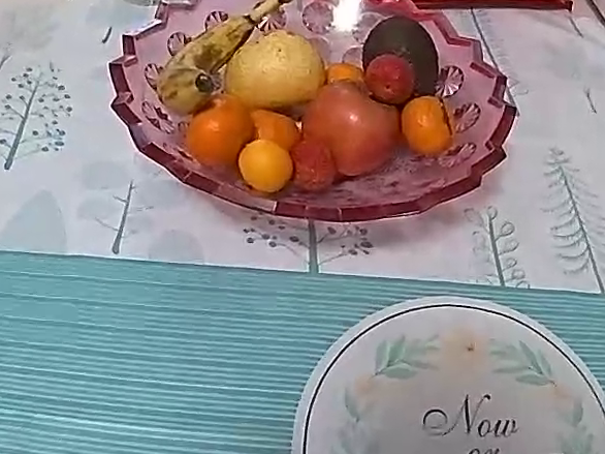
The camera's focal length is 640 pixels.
**Question:** Viewing this photo on a small screen that starts at the top and scrolls down, which of the red apple or the dark avocado comes into view last?
**Answer:** the red apple

**Question:** Pick the item nearer the photo's left edge: the speckled banana or the dark avocado?
**Answer:** the speckled banana

**Question:** From the camera's view, a person staring at the yellow pear hears 'look at the dark avocado'. Which way do they turn, right or left?
**Answer:** right

**Question:** Which way should the gripper drift, right or left, to bump into the speckled banana?
**Answer:** left

**Question:** If your eyes travel up the frame, which of the dark avocado or the red apple is the final one they meet?
**Answer:** the dark avocado

**Question:** If the camera were level and pointing due south, would the striped teal placemat at (x=36, y=388) be toward the east or west?
**Answer:** east

